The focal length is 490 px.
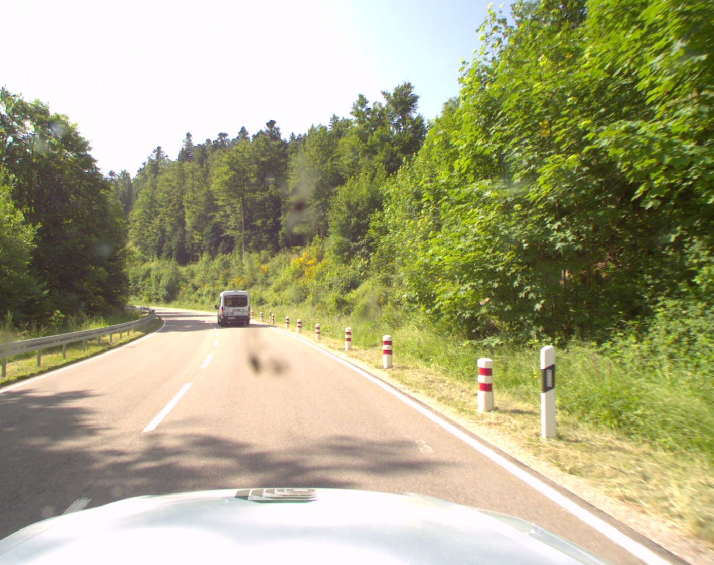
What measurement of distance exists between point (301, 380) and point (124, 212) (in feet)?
191

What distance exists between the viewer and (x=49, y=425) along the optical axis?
5729 mm

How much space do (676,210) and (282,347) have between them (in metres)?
11.6

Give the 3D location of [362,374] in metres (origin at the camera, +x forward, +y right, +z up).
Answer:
(10.69, 0.04, -1.95)

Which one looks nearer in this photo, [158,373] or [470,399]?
[470,399]

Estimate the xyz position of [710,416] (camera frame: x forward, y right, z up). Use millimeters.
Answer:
(5879, 3607, -1402)

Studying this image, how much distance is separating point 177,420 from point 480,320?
26.6 ft

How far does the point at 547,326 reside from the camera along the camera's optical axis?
34.0 feet

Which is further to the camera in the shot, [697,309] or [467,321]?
[467,321]

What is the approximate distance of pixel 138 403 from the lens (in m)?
7.13

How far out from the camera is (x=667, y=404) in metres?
6.37

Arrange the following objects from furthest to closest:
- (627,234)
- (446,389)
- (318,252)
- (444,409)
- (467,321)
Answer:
(318,252)
(467,321)
(627,234)
(446,389)
(444,409)

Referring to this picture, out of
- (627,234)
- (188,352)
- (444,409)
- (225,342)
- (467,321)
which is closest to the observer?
(444,409)

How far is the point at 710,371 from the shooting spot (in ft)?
22.9

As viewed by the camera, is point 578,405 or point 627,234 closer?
point 578,405

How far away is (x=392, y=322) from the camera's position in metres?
20.0

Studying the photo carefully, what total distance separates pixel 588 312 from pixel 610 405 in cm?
339

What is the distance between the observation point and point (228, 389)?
8565 mm

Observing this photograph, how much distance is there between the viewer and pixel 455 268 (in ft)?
35.6

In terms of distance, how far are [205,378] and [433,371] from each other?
5073mm

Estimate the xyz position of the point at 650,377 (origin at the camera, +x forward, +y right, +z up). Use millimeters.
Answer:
(7064, 3661, -1225)

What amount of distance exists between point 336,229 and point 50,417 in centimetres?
3641

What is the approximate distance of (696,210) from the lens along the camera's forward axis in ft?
30.2
